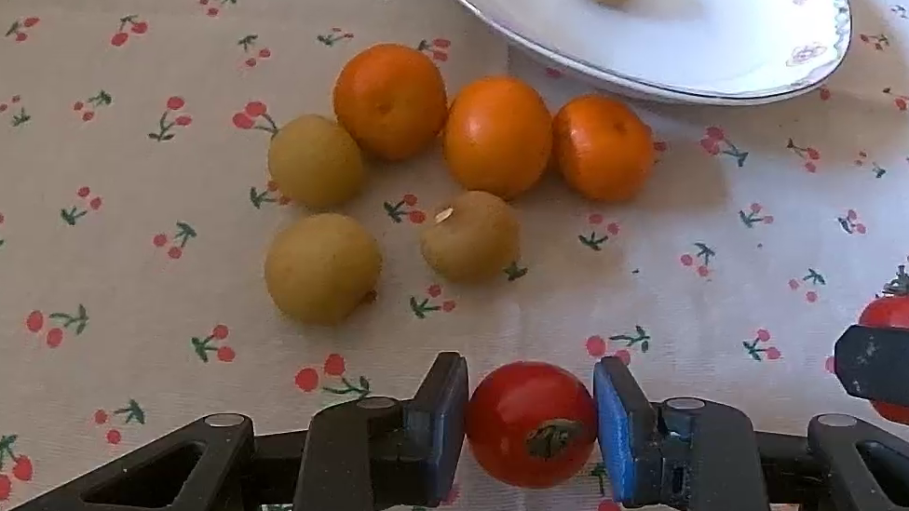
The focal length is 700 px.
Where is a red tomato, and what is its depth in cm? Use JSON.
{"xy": [529, 421], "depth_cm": 13.5}
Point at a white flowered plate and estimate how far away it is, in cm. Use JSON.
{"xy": [736, 13], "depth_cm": 28.0}
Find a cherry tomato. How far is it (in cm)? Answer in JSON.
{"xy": [902, 307], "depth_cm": 16.4}
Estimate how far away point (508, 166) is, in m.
0.20
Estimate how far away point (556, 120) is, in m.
0.21
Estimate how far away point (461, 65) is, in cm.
23.7
